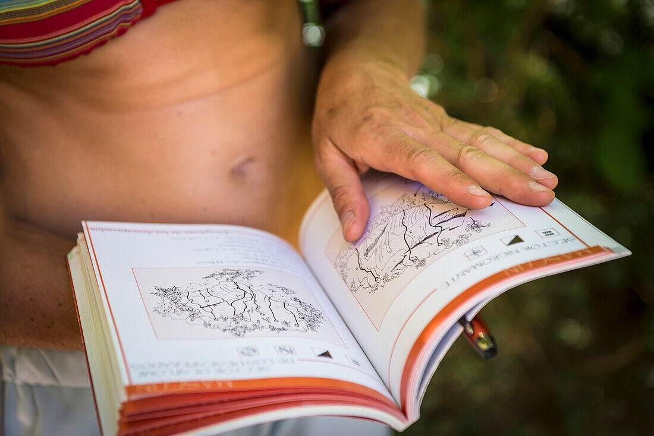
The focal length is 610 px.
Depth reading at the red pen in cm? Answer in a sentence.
The depth is 33.3 centimetres.
